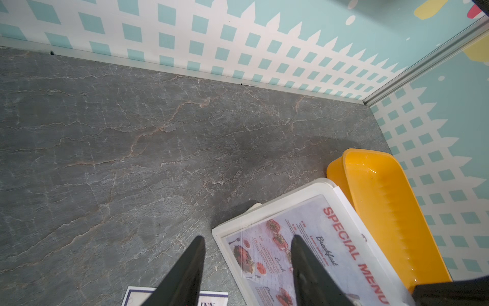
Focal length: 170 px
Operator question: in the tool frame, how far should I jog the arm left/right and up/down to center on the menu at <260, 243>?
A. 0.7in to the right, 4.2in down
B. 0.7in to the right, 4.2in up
A.
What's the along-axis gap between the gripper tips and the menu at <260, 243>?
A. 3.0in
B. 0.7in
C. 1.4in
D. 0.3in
A.
